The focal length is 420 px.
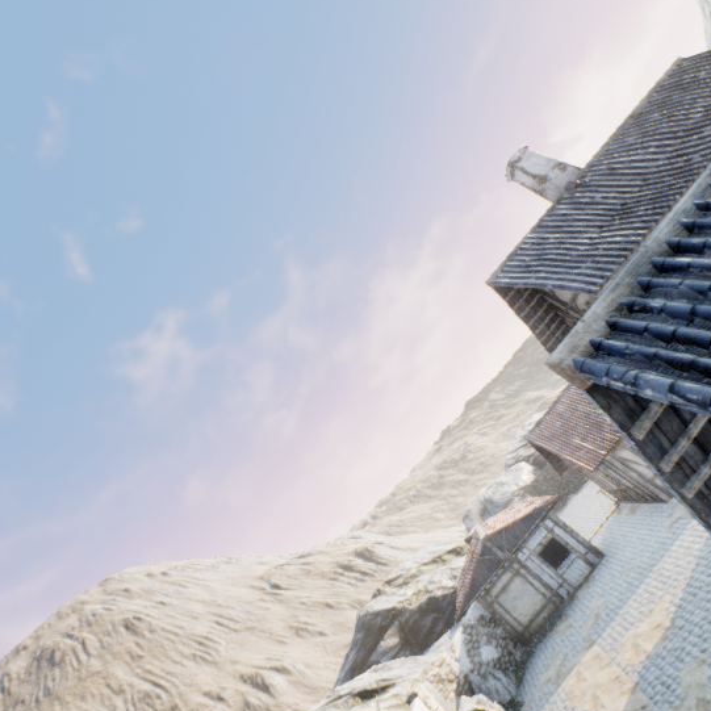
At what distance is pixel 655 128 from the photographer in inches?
538

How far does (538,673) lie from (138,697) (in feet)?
168

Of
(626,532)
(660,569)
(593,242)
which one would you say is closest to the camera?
(593,242)

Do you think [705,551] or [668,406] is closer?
[668,406]

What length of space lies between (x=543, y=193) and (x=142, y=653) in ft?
230

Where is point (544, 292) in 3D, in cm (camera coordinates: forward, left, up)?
(1447, -628, 207)

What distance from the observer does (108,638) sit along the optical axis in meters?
59.7

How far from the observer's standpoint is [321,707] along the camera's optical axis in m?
21.0

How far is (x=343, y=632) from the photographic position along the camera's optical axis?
49027mm

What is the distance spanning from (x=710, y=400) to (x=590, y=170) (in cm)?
1485

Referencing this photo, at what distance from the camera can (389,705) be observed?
17.3m

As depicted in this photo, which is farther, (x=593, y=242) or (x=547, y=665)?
(x=547, y=665)

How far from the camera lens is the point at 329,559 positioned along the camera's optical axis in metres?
68.6

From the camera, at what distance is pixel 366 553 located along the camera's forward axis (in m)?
64.1

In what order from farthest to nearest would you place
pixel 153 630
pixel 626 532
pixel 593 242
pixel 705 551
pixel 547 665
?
pixel 153 630 > pixel 626 532 > pixel 547 665 > pixel 705 551 > pixel 593 242

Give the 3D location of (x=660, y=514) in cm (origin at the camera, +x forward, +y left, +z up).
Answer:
(1862, -1314, -694)

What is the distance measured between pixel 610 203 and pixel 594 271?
305 cm

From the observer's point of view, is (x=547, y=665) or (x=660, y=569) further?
(x=547, y=665)

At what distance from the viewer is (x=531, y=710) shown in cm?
1550

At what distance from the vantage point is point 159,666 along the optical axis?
5084 centimetres

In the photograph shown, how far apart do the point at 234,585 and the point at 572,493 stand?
58.9 m

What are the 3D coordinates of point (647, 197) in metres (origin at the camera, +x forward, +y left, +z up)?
(11.83, -7.79, 4.19)

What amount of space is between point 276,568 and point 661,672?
69303mm
